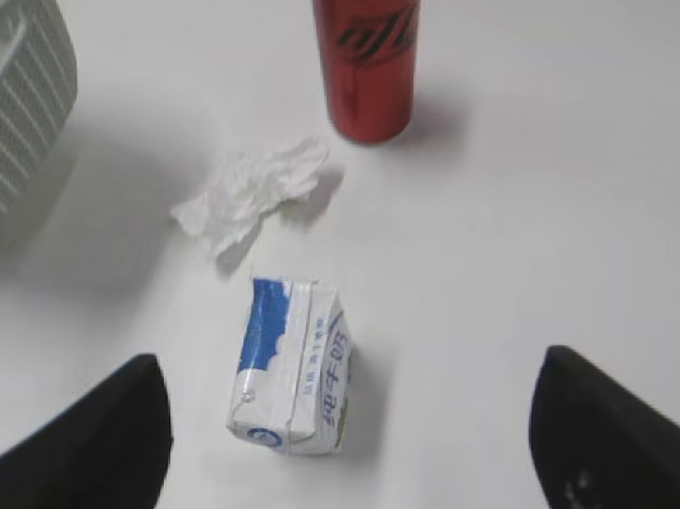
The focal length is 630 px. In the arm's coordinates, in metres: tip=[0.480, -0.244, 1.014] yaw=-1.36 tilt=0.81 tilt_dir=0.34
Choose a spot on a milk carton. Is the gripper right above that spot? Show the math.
Milk carton: pixel (288, 403)
Where the gripper would land: (403, 475)
Gap right in the image ≈ -0.040 m
Gap up in the image ≈ 0.021 m
Image right, in the arm's axes = (cos(yaw), sin(yaw)) = (cos(-1.36), sin(-1.36)) = (0.209, -0.978)
Image up, in the arm's axes = (-sin(yaw), cos(yaw)) = (0.978, 0.209)
Move = gap right * image right + gap up * image up = -0.040 * (0.209, -0.978) + 0.021 * (0.978, 0.209) = (0.012, 0.044) m
Goal = tip + move = (0.480, -0.244) + (0.012, 0.044) = (0.492, -0.200) m
Length of the move = sqrt(0.012^2 + 0.044^2) = 0.046 m
Lined up (within 0.02 m)? 0.046 >= 0.02, so no
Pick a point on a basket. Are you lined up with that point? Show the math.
Basket: pixel (13, 62)
Where the gripper would land: (403, 475)
Gap right in the image ≈ -0.161 m
Gap up in the image ≈ 0.169 m
Image right, in the arm's axes = (cos(yaw), sin(yaw)) = (cos(-1.36), sin(-1.36)) = (0.209, -0.978)
Image up, in the arm's axes = (-sin(yaw), cos(yaw)) = (0.978, 0.209)
Move = gap right * image right + gap up * image up = -0.161 * (0.209, -0.978) + 0.169 * (0.978, 0.209) = (0.132, 0.193) m
Goal = tip + move = (0.480, -0.244) + (0.132, 0.193) = (0.612, -0.051) m
Length of the move = sqrt(0.132^2 + 0.193^2) = 0.234 m
Lined up (within 0.02 m)? 0.234 >= 0.02, so no
